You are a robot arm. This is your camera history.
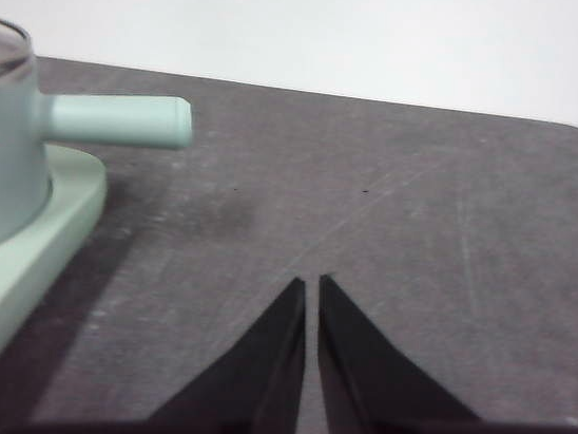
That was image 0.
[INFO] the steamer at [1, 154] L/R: left
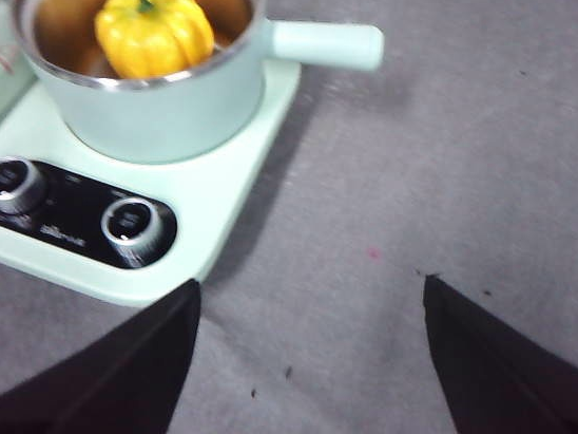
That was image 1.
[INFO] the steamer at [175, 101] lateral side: left
